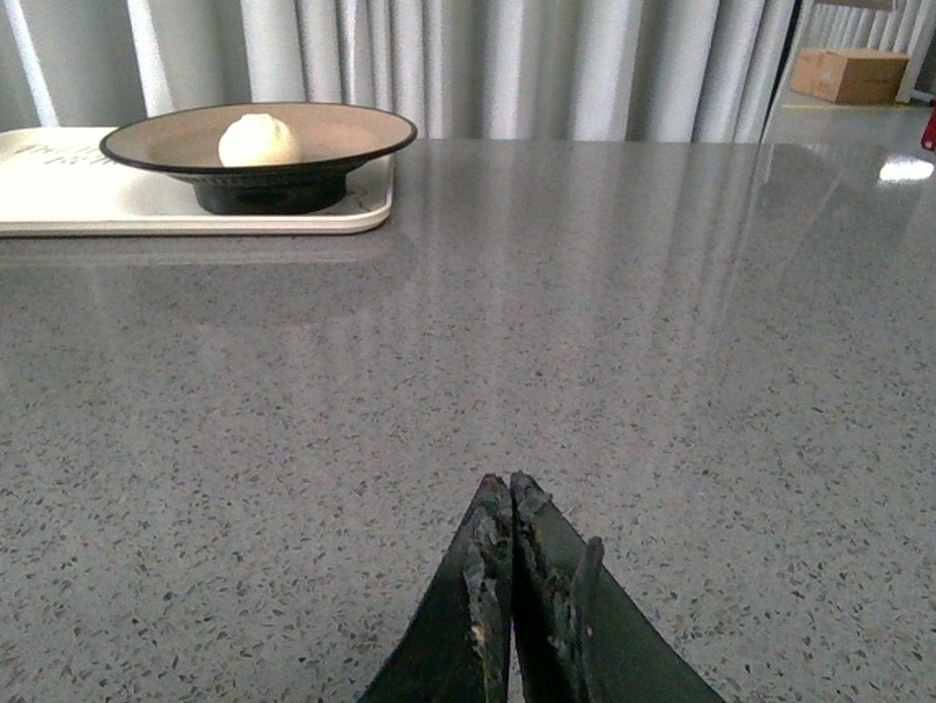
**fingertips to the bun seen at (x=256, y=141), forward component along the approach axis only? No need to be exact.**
38 centimetres

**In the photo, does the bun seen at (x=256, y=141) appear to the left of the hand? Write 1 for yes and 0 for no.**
1

